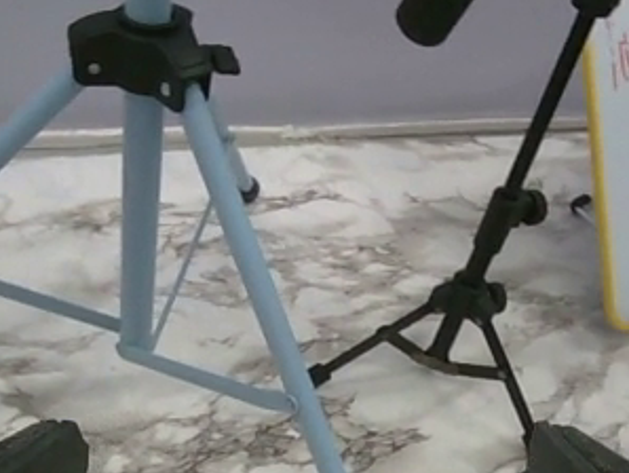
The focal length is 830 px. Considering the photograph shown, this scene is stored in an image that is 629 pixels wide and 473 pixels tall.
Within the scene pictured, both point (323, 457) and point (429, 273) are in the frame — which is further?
point (429, 273)

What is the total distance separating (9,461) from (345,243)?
22.12 inches

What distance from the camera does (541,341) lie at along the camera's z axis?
2.070ft

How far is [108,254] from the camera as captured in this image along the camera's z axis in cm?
61.7

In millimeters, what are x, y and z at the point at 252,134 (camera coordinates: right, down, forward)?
(-56, -91, 770)

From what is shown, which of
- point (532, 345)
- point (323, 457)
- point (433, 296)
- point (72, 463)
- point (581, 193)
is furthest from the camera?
point (581, 193)

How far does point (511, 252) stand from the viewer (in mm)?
708

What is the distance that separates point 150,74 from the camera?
363 millimetres

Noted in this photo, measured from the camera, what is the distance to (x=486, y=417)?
56.2cm

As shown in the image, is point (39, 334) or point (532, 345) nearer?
point (39, 334)

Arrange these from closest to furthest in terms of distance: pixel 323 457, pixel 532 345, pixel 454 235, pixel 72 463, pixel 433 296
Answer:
pixel 72 463, pixel 323 457, pixel 433 296, pixel 532 345, pixel 454 235

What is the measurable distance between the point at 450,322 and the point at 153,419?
0.20 m

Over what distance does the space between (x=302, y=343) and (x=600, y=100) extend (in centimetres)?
27.0

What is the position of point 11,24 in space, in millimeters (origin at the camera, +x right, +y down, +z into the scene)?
(-229, -158, 655)

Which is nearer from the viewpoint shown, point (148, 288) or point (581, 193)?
point (148, 288)

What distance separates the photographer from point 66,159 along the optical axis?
693mm

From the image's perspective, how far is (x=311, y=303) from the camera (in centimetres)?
61.6

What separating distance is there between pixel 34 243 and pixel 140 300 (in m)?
0.18

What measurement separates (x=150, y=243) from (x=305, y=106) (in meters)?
0.38

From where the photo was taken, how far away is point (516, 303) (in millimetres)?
658

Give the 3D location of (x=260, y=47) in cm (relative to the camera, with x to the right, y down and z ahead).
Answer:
(-4.6, -16.0, 73.9)

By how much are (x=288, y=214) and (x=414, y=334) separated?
15.4cm

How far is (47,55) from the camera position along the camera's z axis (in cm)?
68.0
